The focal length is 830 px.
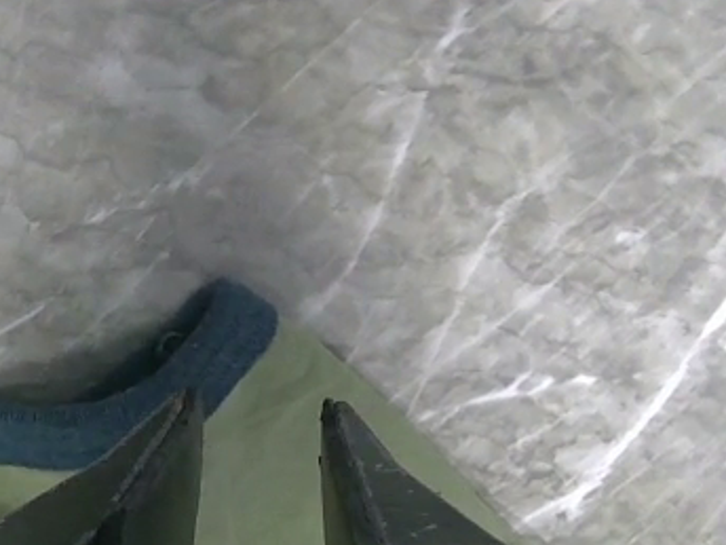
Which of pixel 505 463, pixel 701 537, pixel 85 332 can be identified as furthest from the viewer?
pixel 701 537

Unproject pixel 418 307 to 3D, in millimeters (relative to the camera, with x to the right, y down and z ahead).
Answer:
(14, 9, 210)

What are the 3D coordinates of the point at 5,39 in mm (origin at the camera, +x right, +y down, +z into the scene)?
(-65, -43, 148)

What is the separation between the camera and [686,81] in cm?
21.4

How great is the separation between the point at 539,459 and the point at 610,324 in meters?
0.047

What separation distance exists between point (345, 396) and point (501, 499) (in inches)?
2.89

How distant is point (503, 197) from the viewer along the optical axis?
206 mm

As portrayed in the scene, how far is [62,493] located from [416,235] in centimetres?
12.3

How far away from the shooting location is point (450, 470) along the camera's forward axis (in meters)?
0.239

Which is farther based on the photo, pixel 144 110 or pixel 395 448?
pixel 395 448

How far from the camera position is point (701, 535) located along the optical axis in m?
0.303

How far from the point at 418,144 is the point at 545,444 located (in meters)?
0.108

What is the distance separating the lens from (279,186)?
0.595 ft

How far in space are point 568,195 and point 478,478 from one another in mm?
88

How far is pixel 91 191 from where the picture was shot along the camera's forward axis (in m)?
0.165

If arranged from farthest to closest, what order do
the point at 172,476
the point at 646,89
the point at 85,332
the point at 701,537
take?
the point at 701,537
the point at 646,89
the point at 85,332
the point at 172,476

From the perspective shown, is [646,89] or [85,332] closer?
[85,332]

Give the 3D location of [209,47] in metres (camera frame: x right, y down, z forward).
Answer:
(-0.030, -0.044, 0.163)

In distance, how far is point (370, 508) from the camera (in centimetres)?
9.3

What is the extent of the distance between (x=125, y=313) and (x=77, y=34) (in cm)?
6.0

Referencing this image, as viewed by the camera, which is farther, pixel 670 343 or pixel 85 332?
pixel 670 343

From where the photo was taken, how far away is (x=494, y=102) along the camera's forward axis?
7.65 inches

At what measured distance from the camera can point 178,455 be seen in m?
0.112
